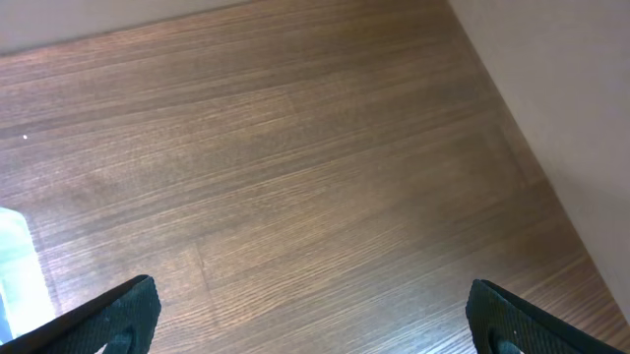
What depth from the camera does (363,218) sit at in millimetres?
401

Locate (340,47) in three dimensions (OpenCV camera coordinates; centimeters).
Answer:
(4.0, -18.5, 45.9)

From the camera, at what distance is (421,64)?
1.573 ft

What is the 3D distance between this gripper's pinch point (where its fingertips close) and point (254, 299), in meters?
0.28

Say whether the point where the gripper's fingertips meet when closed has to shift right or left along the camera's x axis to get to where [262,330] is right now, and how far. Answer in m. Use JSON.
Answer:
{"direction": "left", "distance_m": 0.054}

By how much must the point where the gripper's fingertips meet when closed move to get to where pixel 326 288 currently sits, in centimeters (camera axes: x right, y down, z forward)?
(1.7, 9.6, 27.6)

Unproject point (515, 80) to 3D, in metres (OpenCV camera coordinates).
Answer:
(0.300, -0.142, 0.468)

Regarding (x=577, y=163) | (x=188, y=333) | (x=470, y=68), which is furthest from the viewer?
(x=470, y=68)

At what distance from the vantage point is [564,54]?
399 millimetres

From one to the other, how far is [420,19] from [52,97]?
517mm

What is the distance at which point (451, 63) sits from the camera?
0.49m

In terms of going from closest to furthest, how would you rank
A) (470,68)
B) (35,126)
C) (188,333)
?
(188,333) < (35,126) < (470,68)

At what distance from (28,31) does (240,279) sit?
37.1cm

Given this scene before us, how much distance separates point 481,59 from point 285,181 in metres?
0.38

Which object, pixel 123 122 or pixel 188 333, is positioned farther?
pixel 123 122

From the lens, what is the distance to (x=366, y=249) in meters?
0.39

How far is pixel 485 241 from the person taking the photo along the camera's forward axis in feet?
1.40

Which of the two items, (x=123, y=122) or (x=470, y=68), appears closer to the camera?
(x=123, y=122)

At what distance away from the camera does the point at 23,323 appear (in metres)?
0.31

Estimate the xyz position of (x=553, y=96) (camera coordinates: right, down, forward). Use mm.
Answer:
(327, -107, 428)

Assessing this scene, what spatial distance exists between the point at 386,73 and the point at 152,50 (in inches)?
12.50

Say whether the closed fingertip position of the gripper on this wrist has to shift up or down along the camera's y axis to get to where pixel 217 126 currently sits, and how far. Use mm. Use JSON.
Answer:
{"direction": "up", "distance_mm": 96}

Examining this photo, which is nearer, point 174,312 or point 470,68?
point 174,312

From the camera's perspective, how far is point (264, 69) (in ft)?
1.40

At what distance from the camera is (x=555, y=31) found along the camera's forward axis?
0.40m

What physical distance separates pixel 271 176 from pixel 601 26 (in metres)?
0.41

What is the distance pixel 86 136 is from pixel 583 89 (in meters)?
0.60
